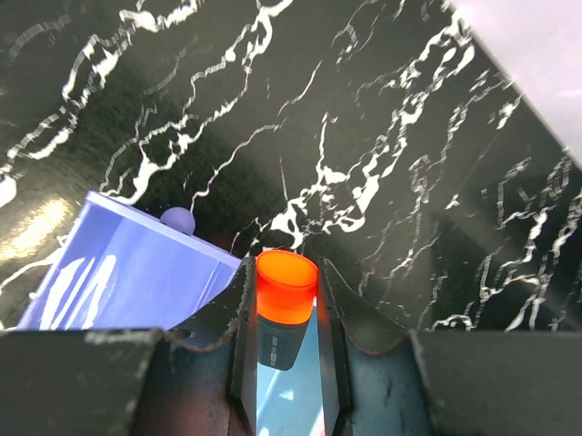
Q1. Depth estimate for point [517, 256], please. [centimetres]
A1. Estimated at 32.9 centimetres.

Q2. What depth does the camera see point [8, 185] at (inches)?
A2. Its depth is about 8.1 inches.

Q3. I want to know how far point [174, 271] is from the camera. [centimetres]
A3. About 22.9 centimetres.

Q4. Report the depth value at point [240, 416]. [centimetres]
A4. Depth: 7.5 centimetres.

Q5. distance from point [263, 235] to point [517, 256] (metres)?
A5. About 0.243 metres apart.

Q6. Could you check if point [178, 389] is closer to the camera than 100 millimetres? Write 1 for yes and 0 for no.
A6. 1

